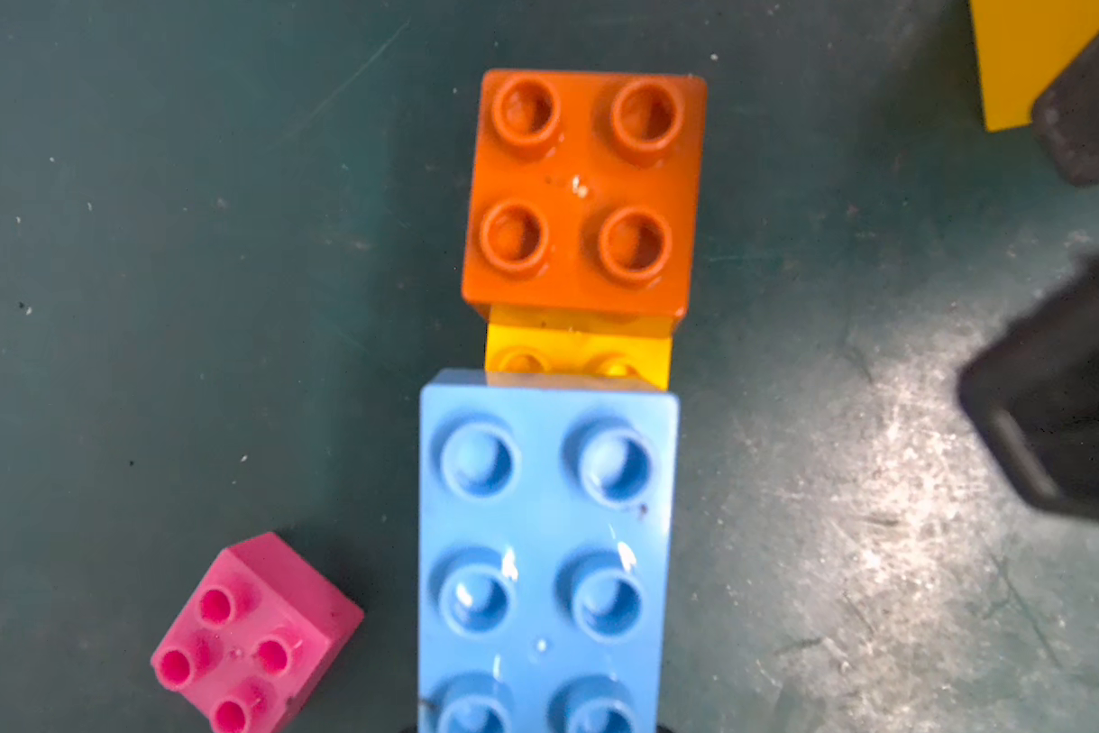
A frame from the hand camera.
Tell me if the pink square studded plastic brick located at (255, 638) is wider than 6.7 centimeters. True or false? False
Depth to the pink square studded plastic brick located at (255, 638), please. About 13.0 centimeters
